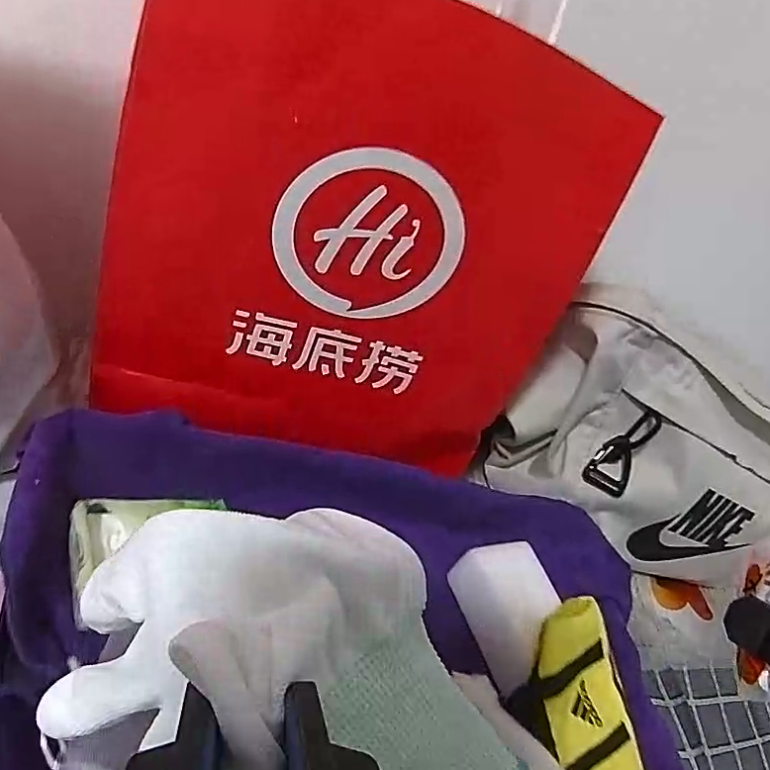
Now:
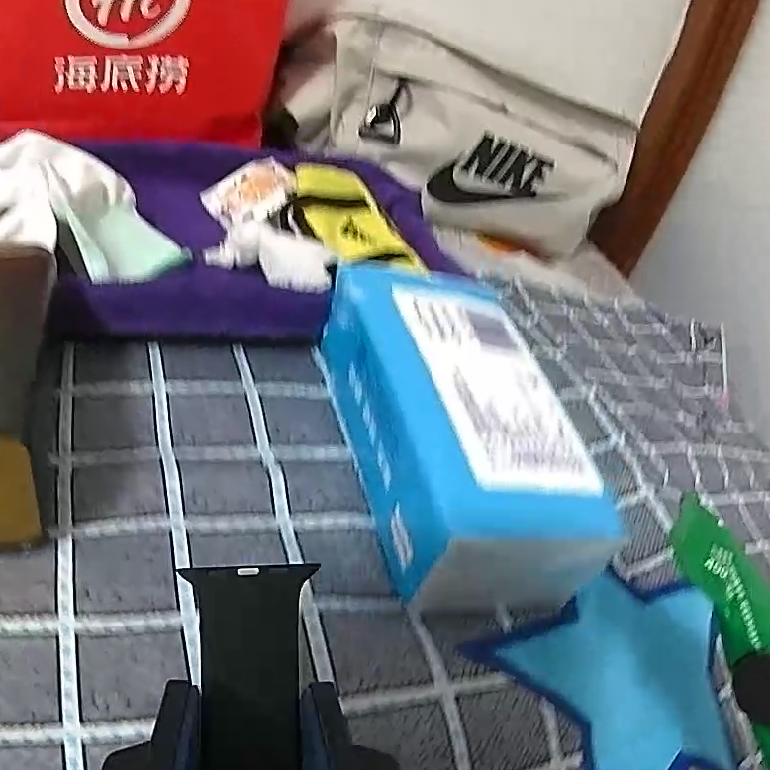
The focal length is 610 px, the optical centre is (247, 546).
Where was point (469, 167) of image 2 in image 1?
[680, 525]
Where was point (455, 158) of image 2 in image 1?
[671, 516]
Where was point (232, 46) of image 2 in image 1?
[485, 340]
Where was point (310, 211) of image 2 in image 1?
[550, 696]
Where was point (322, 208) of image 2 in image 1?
[562, 685]
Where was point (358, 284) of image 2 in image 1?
out of view
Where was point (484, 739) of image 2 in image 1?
out of view
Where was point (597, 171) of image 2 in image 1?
out of view
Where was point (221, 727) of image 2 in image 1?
out of view
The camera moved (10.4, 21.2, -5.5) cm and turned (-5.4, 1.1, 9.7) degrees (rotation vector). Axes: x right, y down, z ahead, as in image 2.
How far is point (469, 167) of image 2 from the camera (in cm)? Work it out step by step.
In image 1: (680, 525)
Lens distortion: too large to triangulate
Depth by eye: about 40.3 cm
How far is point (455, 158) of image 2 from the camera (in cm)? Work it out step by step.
In image 1: (671, 516)
Lens distortion: too large to triangulate
Depth by eye: about 39.8 cm
